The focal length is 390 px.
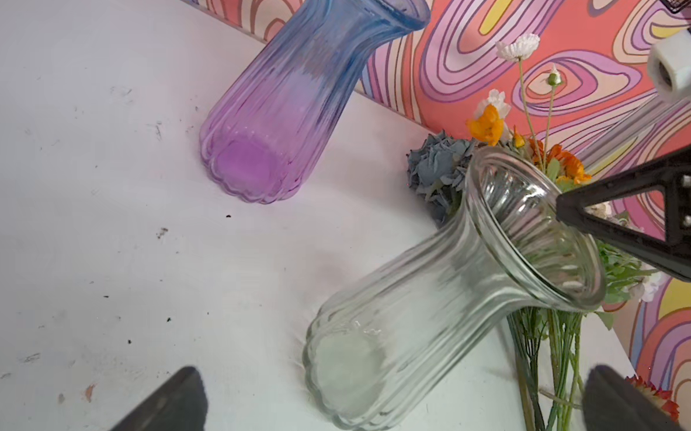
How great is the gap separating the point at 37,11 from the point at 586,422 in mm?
474

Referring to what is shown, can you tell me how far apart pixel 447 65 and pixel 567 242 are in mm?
464

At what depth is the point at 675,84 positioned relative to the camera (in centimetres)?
20.6

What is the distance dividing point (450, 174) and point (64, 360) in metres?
0.406

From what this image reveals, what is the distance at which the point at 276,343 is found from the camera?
13.07 inches

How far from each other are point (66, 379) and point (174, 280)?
0.260ft

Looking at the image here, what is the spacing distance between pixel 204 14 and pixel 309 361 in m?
0.409

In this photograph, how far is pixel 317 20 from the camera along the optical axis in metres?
0.268

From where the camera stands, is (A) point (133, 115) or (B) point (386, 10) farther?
(A) point (133, 115)

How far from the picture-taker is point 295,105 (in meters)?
0.310

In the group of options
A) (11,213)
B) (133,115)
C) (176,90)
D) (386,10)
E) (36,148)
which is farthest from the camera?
(176,90)

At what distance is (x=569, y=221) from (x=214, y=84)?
1.237 feet

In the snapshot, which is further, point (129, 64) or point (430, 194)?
point (430, 194)

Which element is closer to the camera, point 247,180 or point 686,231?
point 686,231

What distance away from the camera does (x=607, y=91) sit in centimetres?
72.7

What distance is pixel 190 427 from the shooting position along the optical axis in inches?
3.95

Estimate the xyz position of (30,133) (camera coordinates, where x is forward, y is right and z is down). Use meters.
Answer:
(0.308, -0.223, -0.057)

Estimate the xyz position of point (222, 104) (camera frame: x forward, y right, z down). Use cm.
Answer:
(34.3, -10.3, -9.1)

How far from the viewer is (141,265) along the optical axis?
1.002 ft

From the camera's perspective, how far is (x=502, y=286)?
23.0 centimetres

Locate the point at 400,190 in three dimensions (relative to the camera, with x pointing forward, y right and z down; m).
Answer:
(0.541, 0.080, -0.035)

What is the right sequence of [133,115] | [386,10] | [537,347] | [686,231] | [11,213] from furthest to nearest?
[537,347], [133,115], [11,213], [386,10], [686,231]

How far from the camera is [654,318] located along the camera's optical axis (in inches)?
27.87
